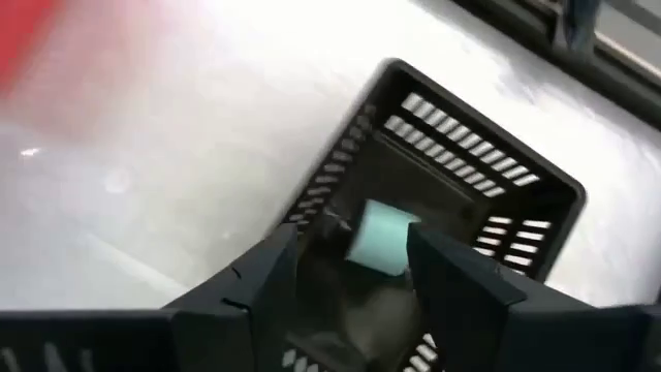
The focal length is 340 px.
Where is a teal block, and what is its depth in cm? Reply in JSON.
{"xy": [381, 237], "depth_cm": 17.1}
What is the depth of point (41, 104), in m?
0.189
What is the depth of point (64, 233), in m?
0.181
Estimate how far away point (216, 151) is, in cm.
19.4
